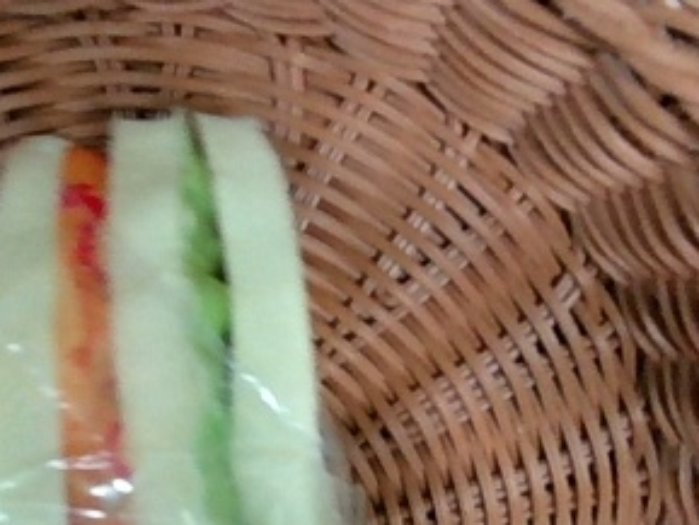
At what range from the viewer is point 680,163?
155mm

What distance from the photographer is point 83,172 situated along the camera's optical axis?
0.476 ft

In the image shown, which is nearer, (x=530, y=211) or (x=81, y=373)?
(x=81, y=373)

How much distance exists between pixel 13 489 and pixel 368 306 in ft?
0.284

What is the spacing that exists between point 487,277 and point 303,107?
4.9 cm

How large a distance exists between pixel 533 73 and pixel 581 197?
2.8 centimetres

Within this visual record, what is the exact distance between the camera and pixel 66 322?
13.1cm

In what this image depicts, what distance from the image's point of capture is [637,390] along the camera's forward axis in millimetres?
193

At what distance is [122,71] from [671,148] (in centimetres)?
10.0

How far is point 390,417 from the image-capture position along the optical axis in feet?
0.643

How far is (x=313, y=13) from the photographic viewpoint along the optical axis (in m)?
0.166

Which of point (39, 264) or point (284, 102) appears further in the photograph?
point (284, 102)

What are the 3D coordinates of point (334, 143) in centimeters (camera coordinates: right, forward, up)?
(-0.3, 17.9, 2.3)

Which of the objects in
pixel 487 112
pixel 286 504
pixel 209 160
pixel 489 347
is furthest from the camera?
pixel 489 347

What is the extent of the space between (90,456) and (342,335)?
3.02 inches

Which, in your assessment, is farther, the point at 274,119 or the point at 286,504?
the point at 274,119

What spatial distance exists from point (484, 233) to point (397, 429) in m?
0.045

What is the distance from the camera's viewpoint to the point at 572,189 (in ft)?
0.575

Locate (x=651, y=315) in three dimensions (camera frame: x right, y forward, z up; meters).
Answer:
(0.058, 0.182, -0.010)

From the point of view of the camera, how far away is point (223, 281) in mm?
140

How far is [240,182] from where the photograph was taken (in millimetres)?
147

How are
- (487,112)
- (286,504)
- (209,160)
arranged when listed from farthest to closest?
1. (487,112)
2. (209,160)
3. (286,504)

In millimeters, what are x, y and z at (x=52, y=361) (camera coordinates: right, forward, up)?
(-41, 128, -14)
